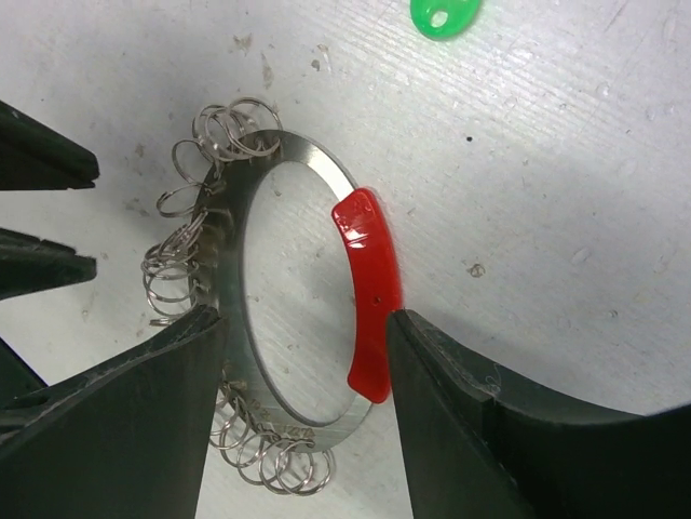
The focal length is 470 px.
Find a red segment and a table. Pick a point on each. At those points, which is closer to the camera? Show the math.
Red segment: at (367, 281), depth ~ 17.7 cm
Table: at (571, 216), depth ~ 14.8 cm
Depths: 14.8 < 17.7
Closer: table
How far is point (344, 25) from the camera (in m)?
0.166
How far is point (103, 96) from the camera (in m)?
0.214
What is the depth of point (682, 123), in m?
0.133
